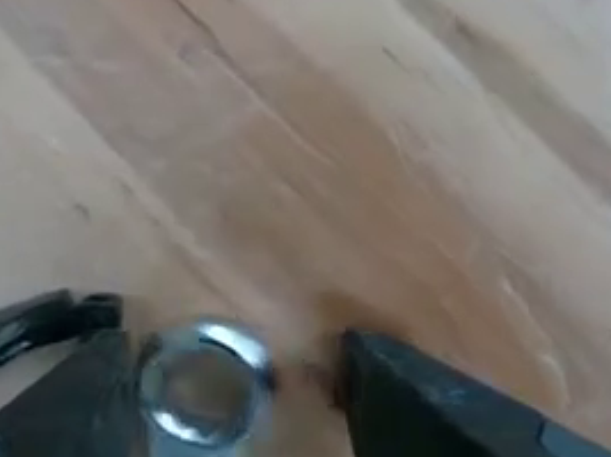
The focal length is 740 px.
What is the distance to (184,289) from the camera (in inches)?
3.95

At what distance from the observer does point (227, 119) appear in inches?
3.82

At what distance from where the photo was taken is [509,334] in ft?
0.330

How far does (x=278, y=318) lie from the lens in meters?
0.101

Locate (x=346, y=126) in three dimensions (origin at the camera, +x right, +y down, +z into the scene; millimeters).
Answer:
(5, -13, 97)

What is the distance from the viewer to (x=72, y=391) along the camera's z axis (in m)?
0.078

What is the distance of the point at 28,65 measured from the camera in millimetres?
96

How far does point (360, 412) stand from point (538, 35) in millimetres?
52

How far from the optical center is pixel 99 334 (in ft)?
0.325

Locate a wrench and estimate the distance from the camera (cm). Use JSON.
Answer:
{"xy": [191, 419], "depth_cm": 10.2}

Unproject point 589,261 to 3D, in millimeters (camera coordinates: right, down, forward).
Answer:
(35, 4, 99)

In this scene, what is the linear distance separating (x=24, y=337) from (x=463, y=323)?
6.0cm

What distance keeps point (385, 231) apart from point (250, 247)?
0.018m

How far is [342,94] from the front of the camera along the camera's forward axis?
0.096 metres

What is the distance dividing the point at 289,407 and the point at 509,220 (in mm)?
38
